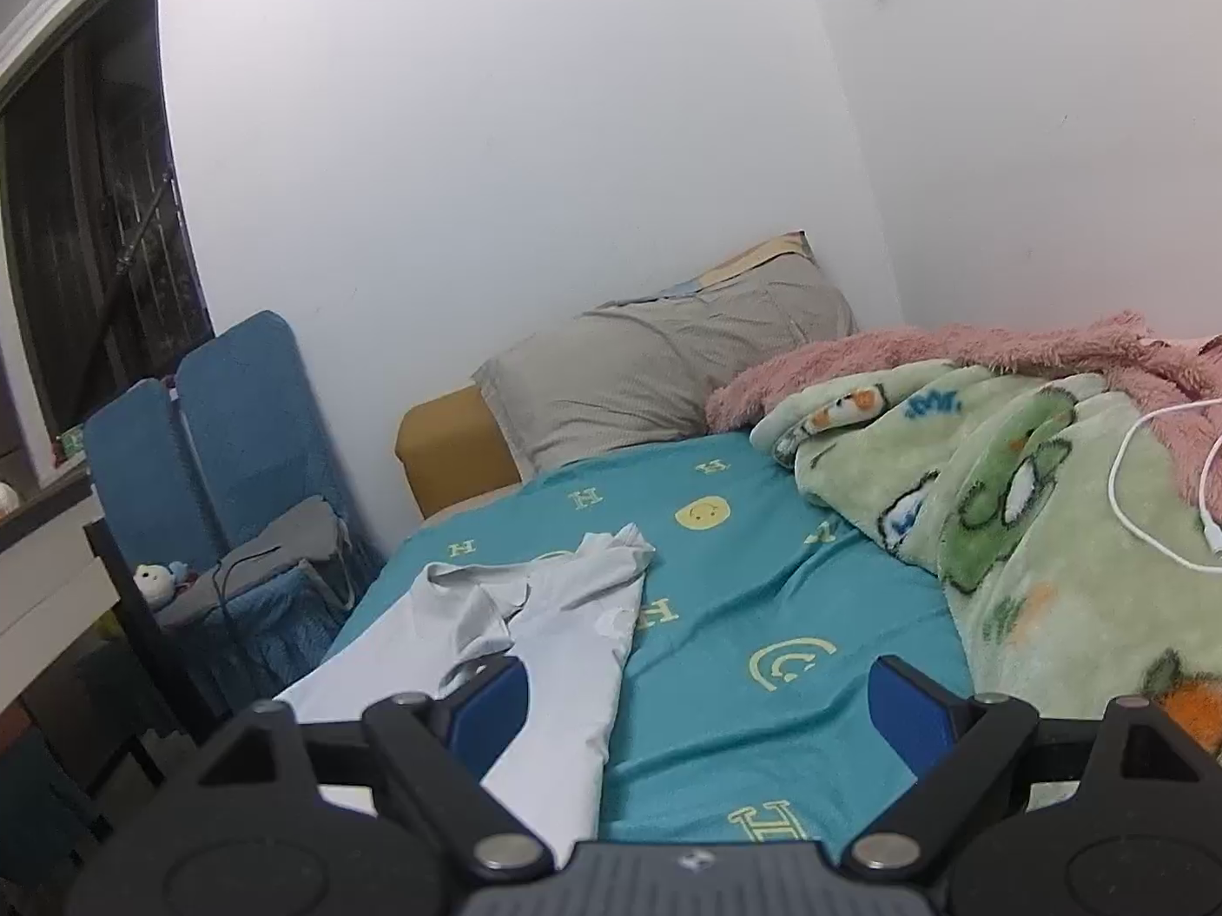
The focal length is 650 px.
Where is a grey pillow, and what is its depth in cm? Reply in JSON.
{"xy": [662, 372], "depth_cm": 109.9}
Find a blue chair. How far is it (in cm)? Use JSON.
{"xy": [237, 444], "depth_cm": 122.0}
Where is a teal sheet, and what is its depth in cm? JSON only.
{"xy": [776, 583], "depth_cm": 62.1}
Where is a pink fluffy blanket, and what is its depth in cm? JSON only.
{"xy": [1167, 372], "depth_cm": 38.9}
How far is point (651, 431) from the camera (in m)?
1.087
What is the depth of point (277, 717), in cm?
7.4
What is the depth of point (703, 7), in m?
1.069
